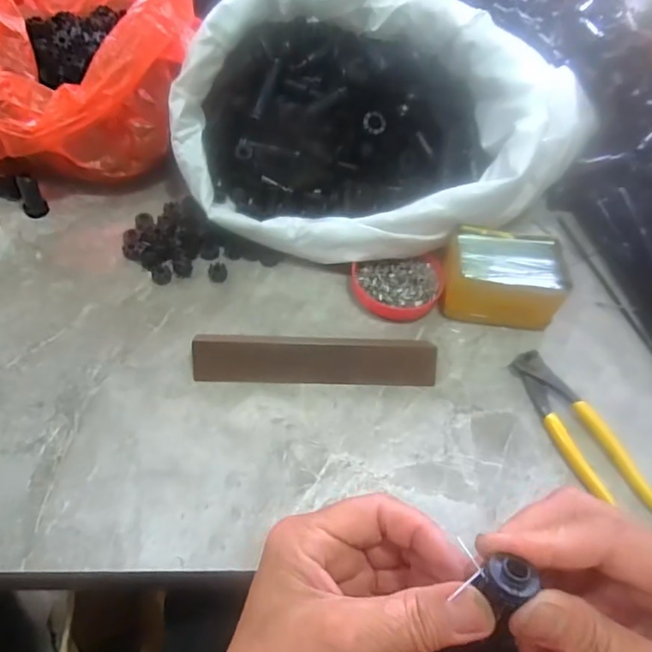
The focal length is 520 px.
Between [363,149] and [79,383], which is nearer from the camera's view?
[79,383]

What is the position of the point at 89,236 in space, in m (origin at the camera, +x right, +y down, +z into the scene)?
(-0.251, -0.095, 0.553)

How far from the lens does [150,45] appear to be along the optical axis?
1.726 feet

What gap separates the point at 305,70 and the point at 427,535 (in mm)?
504

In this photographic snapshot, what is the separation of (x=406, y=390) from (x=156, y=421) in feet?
0.724

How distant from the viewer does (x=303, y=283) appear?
53.9cm

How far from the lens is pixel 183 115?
1.773 ft

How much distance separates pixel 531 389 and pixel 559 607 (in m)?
0.320

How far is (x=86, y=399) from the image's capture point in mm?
442

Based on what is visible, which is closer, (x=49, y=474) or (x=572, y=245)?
(x=49, y=474)

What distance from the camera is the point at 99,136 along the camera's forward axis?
547 mm

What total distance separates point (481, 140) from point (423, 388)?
254 mm

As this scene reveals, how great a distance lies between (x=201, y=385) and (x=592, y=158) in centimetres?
54.6

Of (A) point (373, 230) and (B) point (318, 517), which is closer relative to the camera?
(B) point (318, 517)

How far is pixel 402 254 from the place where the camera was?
539 millimetres

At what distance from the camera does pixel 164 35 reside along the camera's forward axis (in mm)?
533

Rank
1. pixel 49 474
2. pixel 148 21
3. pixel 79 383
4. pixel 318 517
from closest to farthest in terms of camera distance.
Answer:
pixel 318 517
pixel 49 474
pixel 79 383
pixel 148 21

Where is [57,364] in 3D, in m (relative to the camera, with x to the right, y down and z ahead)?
(-0.240, 0.035, 0.459)

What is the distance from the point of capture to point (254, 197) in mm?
565

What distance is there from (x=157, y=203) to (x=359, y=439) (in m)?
0.350

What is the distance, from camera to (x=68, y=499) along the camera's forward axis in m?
0.389

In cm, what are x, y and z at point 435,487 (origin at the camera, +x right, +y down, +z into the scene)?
(8.9, 13.3, 41.9)

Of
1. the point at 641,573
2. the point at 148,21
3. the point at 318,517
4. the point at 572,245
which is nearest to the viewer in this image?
the point at 641,573
